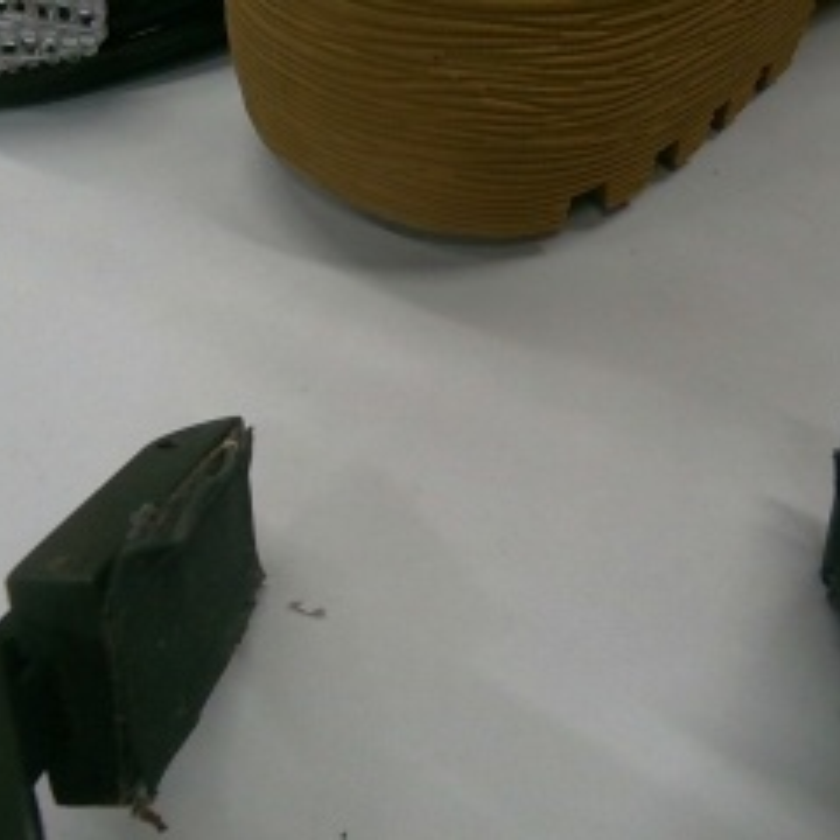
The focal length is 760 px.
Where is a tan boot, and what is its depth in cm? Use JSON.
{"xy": [505, 106], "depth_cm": 11.3}
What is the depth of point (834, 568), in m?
0.10
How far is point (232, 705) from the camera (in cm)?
9.6
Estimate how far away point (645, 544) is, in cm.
10.7
